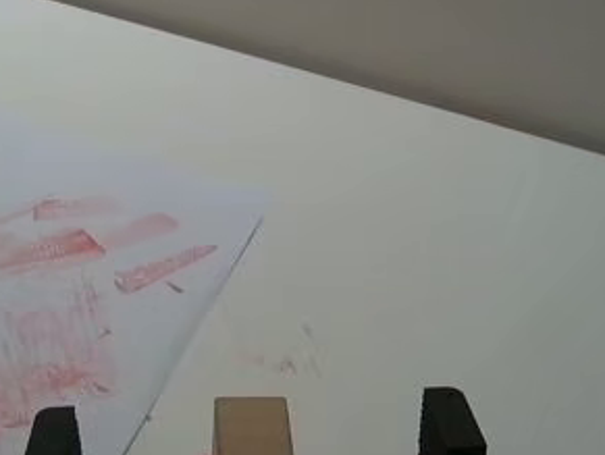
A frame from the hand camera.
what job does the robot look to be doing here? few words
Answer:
probably stamping or printing on paper
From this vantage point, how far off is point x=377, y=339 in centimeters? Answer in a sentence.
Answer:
From where the picture was taken, point x=377, y=339 is about 28.3 cm away.
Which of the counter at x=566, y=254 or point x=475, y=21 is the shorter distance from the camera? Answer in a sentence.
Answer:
Of the counter at x=566, y=254 and point x=475, y=21, the shallower in depth is the counter at x=566, y=254.
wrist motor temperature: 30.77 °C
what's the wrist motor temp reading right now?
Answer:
30.77 °C
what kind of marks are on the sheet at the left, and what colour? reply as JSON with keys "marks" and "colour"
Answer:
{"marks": "smeared streaks and patches", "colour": "pinkish red"}
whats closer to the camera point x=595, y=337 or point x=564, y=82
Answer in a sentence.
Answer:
Of point x=595, y=337 and point x=564, y=82, nearest the camera position is point x=595, y=337.
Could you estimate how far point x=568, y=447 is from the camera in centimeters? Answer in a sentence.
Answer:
In camera coordinates, point x=568, y=447 has a depth of 26.0 cm.
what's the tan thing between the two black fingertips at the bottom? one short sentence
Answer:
It's a tan block, though I can't tell exactly what it's for.
